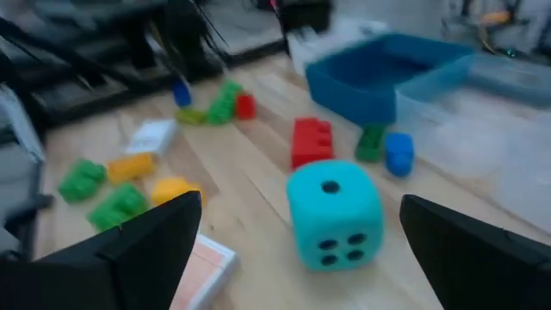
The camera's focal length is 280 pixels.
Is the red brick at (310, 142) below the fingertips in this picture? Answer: No.
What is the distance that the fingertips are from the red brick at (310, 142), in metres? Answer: The gap is 0.295 m.
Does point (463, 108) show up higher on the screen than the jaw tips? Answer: Yes.
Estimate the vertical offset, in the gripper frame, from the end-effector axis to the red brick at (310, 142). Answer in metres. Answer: It's 0.066 m down in the gripper's frame.
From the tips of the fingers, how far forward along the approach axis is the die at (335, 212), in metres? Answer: Around 0.109 m to go.
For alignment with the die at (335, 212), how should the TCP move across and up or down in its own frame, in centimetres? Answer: Move 3.9 cm to the right and 7.1 cm down.
